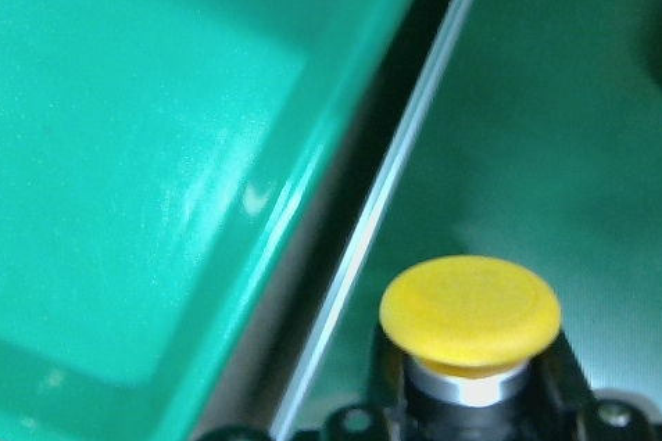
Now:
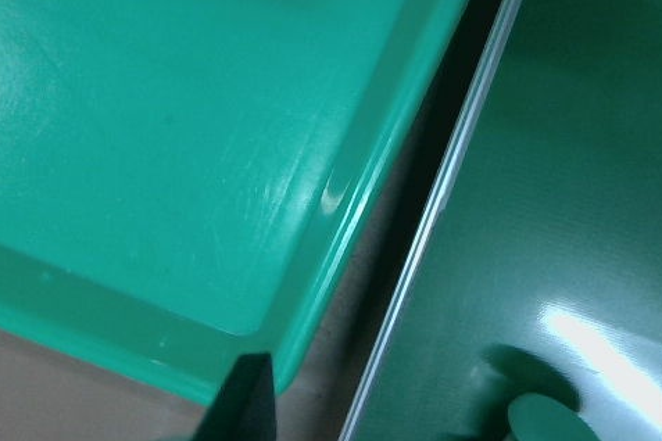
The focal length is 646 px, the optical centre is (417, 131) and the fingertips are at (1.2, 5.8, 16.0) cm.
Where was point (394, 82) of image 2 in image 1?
[319, 99]
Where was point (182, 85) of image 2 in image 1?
[66, 89]
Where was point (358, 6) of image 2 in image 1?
[281, 7]
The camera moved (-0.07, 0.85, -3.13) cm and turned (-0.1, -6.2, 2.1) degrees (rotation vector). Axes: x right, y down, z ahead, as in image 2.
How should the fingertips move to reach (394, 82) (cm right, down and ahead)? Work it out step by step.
In image 1: (319, 99)
Lens distortion: small
With the camera's turn undone = (319, 99) rotated by (0.1, 6.2, -2.1) degrees = (388, 101)
Parallax in y = 101 - 82 = 19 px
Pixels from centre = 101 - 131 = -30 px
Depth = (focal length · move down - pixels from centre · move ahead) / parallax = (646 · 0.85 - (-30) · (-3.13)) / 19 = (549.1 - 93.9) / 19 = 455.2 / 19 = 24.0 cm
Right of the camera = (x - centre x) · depth / focal length = (394 - 417) · 24.0 / 646 = -0.9 cm
Down from the camera = (y - centre y) · depth / focal length = (82 - 131) · 24.0 / 646 = -1.8 cm
Offset = (right, down, depth) - fingertips = (-0.9, -1.8, 24.0) - (1.2, 5.8, 16.0) = (-2.1, -7.6, 8.0) cm
Between the fingers? no
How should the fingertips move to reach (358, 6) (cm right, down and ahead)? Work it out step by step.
In image 1: (281, 7)
Lens distortion: small
With the camera's turn undone = (281, 7) rotated by (0.1, 6.2, -2.1) degrees = (348, 12)
Parallax in x = 348 - 358 = -10 px
Pixels from centre = 348 - 417 = -69 px
Depth = (focal length · move right - pixels from centre · move ahead) / parallax = (646 · (-0.07) - (-69) · (-3.13)) / (-10) = (-45.22 - 215.97) / (-10) = -261.19 / (-10) = 26.1 cm
Right of the camera = (x - centre x) · depth / focal length = (358 - 417) · 26.1 / 646 = -2.4 cm
Down from the camera = (y - centre y) · depth / focal length = (6 - 131) · 26.1 / 646 = -5.1 cm
Offset = (right, down, depth) - fingertips = (-2.4, -5.1, 26.1) - (1.2, 5.8, 16.0) = (-3.6, -10.9, 10.1) cm
Between the fingers? no
